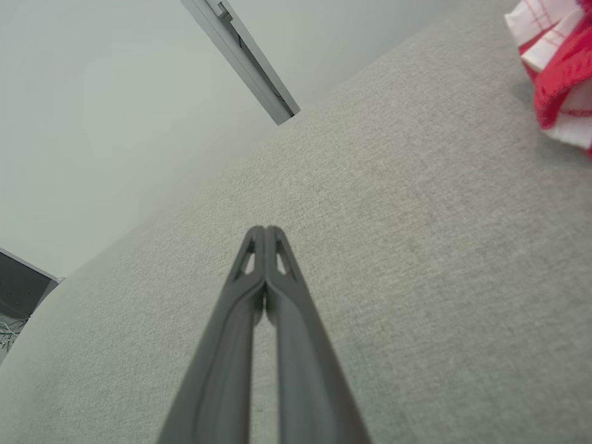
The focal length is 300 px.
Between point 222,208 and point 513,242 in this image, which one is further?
point 222,208

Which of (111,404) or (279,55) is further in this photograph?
(279,55)

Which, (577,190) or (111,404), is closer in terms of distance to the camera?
(577,190)

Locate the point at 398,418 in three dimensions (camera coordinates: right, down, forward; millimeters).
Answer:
(42, 80, 127)

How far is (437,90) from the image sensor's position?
24.0cm

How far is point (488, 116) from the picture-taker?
0.641 feet

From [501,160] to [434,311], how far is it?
9.3 cm

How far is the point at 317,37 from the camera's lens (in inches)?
22.62

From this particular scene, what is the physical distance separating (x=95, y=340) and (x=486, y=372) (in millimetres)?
341

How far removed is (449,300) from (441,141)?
0.359 feet

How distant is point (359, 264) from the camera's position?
178 millimetres

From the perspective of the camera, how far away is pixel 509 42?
23.1cm

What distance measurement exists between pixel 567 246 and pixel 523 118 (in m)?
0.087

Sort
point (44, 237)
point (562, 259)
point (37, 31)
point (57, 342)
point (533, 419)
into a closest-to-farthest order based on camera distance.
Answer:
point (533, 419), point (562, 259), point (57, 342), point (37, 31), point (44, 237)

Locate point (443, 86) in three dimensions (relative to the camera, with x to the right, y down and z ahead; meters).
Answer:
(0.113, -0.105, 0.240)

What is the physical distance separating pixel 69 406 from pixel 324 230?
28.1cm

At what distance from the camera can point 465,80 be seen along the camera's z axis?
0.229m

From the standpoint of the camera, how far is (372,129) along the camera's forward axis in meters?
0.253

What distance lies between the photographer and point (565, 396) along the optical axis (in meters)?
0.106

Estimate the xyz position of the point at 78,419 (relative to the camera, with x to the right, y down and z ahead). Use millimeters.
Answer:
(-184, 168, 235)

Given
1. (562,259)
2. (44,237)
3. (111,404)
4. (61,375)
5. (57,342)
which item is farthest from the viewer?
(44,237)

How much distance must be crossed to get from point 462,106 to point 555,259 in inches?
4.89

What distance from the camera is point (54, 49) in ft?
1.756
